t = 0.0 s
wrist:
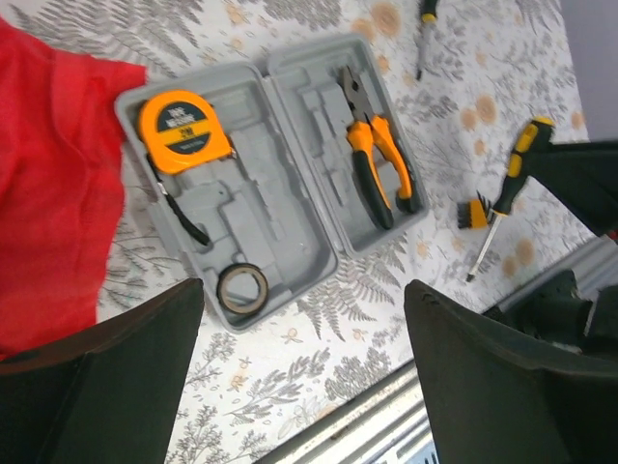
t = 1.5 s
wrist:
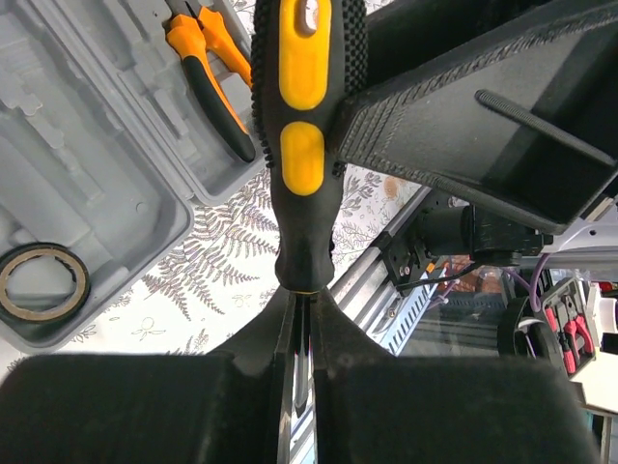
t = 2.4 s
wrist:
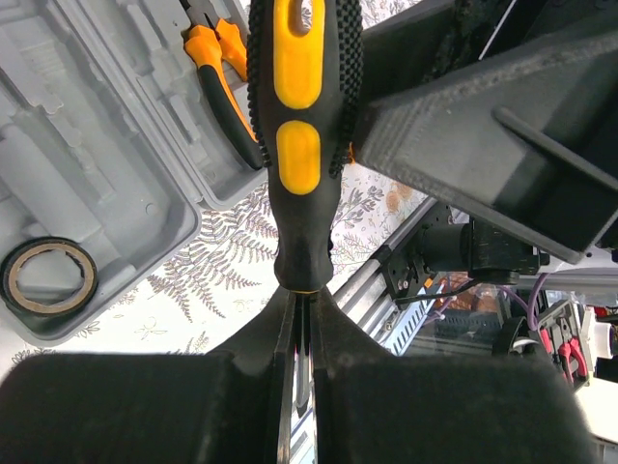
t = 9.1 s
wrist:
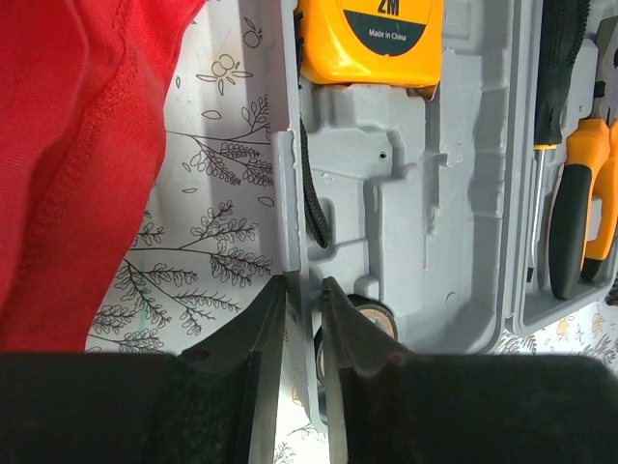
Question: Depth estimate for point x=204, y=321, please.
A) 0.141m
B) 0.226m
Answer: A)

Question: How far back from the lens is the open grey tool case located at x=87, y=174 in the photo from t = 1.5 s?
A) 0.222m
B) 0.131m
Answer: A)

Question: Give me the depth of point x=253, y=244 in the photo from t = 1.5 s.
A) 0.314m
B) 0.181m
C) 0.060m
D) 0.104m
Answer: A)

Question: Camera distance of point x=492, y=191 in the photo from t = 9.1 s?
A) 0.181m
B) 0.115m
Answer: A)

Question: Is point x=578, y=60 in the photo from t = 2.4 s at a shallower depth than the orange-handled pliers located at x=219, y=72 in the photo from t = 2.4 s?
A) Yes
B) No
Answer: A)

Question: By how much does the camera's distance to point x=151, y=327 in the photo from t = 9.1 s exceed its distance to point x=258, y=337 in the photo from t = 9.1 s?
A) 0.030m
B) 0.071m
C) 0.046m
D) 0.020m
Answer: C)

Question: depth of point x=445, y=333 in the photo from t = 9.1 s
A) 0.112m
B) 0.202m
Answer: B)

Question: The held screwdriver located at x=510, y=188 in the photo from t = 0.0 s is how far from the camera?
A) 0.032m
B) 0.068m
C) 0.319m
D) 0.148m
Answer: C)

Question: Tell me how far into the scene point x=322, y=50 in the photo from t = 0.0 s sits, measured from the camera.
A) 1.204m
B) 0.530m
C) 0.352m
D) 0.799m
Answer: C)

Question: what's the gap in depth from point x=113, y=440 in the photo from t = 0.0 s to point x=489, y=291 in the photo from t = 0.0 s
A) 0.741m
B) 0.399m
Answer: B)

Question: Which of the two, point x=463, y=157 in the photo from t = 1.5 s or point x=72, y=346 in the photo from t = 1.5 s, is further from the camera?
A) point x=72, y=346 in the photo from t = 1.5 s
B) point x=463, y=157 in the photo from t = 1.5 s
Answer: A)

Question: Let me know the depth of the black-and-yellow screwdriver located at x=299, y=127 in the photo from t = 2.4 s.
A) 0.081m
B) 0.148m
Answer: A)

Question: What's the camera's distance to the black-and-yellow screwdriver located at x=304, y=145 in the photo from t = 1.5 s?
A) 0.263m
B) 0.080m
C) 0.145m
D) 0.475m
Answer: B)

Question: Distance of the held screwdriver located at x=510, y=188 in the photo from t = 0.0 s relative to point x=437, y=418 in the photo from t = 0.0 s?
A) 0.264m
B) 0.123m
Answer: A)

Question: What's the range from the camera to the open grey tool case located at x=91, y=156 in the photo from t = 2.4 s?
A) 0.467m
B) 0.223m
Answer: B)

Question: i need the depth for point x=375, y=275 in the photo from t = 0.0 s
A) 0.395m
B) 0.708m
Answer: A)

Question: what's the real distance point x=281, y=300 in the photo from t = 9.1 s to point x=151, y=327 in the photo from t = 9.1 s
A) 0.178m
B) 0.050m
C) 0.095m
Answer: B)

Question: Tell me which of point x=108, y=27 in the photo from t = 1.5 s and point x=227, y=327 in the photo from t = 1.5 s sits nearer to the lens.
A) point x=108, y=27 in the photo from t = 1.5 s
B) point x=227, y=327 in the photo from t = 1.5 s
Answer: A)

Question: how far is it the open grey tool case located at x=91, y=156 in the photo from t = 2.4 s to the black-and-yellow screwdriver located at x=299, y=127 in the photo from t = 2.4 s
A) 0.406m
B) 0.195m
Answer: B)

